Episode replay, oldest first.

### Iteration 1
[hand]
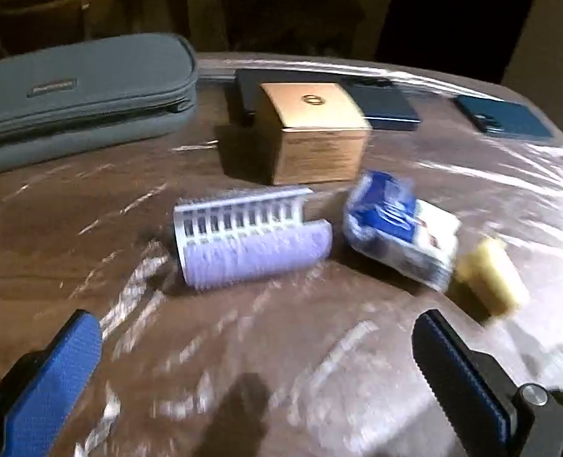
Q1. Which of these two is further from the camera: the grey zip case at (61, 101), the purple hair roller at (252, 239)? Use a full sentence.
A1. As for the grey zip case at (61, 101) and the purple hair roller at (252, 239), the farther away is the grey zip case.

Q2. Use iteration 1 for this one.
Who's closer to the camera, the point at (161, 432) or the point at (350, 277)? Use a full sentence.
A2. Of the point at (161, 432) and the point at (350, 277), nearest the camera position is the point at (161, 432).

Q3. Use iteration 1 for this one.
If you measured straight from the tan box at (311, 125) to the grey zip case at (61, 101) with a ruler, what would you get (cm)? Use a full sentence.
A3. From the tan box at (311, 125) to the grey zip case at (61, 101) it is 16.3 cm.


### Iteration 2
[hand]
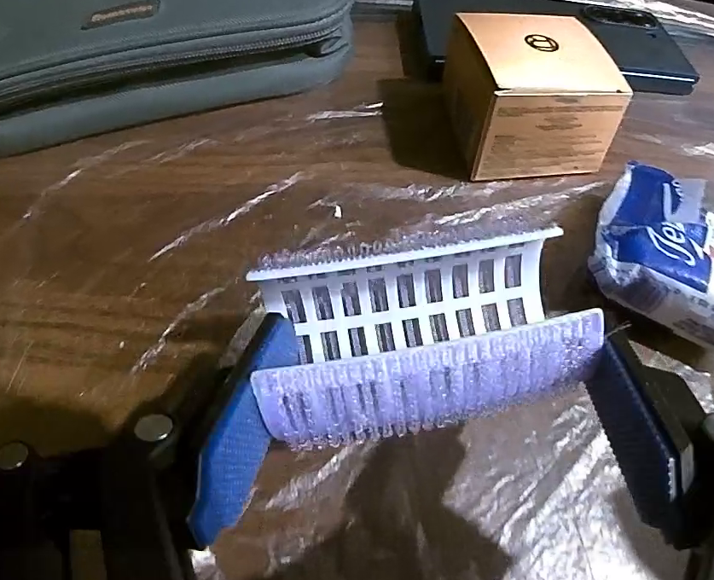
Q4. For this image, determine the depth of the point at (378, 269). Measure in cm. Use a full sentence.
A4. Relative to the camera, the point at (378, 269) sits at a depth of 12.1 cm.


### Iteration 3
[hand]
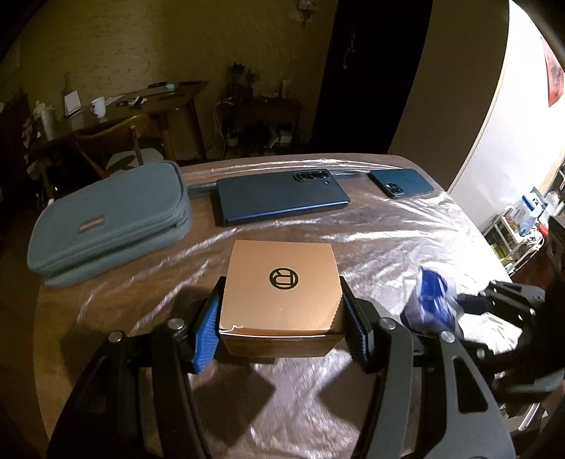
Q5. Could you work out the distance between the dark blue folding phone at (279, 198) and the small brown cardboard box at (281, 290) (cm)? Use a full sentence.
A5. A straight line from the dark blue folding phone at (279, 198) to the small brown cardboard box at (281, 290) would be 15.9 cm long.

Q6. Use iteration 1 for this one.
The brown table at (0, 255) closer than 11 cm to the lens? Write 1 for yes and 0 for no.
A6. 0

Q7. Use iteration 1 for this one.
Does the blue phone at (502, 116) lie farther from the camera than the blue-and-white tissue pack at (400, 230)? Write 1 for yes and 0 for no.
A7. 1

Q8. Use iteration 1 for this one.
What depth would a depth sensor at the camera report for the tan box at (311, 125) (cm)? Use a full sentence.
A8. The tan box at (311, 125) sits 21.3 cm from the camera.

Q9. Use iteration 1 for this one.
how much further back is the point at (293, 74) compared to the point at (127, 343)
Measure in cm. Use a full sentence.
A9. Compared with the point at (127, 343), the point at (293, 74) is farther from the lens by 15.8 cm.

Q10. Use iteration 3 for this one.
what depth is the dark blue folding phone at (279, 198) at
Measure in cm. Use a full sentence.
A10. The z-distance from the camera to the dark blue folding phone at (279, 198) is 24.0 cm.

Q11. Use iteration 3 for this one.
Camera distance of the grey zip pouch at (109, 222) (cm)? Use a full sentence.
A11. The depth at the grey zip pouch at (109, 222) is 15.3 cm.

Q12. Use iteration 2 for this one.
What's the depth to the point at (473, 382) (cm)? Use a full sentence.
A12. The point at (473, 382) sits 10.4 cm from the camera.

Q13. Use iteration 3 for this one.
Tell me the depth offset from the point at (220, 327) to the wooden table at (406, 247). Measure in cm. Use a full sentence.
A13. The camera's distance to the wooden table at (406, 247) is greater than its distance to the point at (220, 327) by 15.4 cm.

